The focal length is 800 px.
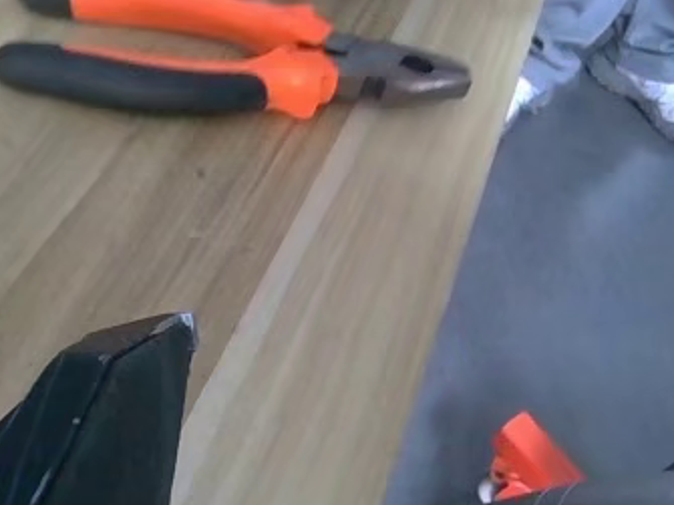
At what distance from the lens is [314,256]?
0.807ft

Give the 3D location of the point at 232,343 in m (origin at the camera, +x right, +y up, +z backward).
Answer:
(-0.028, -0.025, -0.221)

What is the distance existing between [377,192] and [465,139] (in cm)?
5.0

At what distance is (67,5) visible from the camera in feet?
0.936

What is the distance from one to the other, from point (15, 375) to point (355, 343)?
9.0 centimetres

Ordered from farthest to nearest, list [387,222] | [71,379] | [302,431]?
[387,222] → [302,431] → [71,379]

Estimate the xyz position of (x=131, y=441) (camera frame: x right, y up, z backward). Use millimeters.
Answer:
(-20, -19, -79)

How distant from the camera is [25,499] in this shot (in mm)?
63

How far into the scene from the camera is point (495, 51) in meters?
0.340

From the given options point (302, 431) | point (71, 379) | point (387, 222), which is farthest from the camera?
point (387, 222)

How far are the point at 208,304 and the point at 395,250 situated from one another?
0.210 feet

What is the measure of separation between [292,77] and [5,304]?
0.383 feet

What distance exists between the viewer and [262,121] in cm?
27.7

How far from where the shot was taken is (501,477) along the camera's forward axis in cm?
99.7

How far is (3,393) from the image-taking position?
0.651 ft

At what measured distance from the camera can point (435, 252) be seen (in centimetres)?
25.9

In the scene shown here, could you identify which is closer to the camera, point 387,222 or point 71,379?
point 71,379

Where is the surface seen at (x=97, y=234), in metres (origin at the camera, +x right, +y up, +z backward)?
(-0.069, 0.005, -0.235)

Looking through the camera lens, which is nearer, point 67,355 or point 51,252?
point 67,355

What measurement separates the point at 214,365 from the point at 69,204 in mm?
69

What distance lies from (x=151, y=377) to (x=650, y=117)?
1.625 meters

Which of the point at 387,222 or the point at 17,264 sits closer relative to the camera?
the point at 17,264

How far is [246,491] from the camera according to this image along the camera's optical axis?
19.4 centimetres
